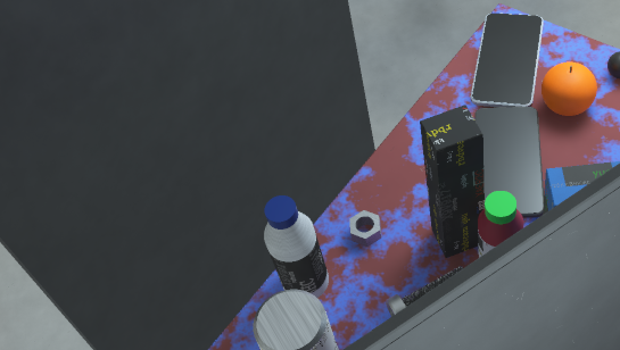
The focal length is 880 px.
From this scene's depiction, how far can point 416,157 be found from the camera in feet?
3.310

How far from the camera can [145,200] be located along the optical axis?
118.6cm

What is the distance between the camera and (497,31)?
1.091 m

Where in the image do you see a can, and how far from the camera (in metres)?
(294, 334), 0.769 metres

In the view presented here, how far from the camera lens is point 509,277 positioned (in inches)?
18.72

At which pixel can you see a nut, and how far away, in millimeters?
(362, 221), 960 millimeters

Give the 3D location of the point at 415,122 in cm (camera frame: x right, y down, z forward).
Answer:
(12.6, -6.3, 103.9)

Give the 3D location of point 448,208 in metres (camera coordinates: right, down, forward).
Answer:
(0.135, 0.033, 0.852)

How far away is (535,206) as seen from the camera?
0.934 metres

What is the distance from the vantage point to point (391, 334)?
1.451ft

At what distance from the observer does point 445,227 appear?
87.7 centimetres

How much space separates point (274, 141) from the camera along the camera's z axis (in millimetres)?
1380

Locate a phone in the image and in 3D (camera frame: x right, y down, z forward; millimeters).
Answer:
[513,156], at (229, -21, 977)

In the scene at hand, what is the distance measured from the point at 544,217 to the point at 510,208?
1.192 ft
